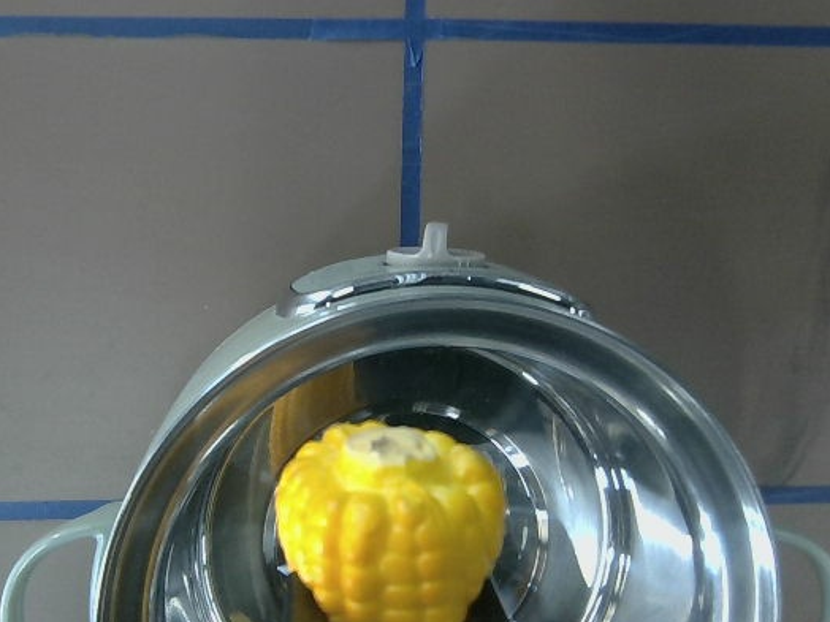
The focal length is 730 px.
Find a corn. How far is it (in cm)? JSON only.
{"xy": [392, 513], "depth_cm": 13.9}
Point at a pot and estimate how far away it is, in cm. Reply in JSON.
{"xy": [637, 565], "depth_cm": 31.3}
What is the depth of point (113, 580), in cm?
24.4
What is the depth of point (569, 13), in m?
0.36
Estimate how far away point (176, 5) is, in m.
0.35
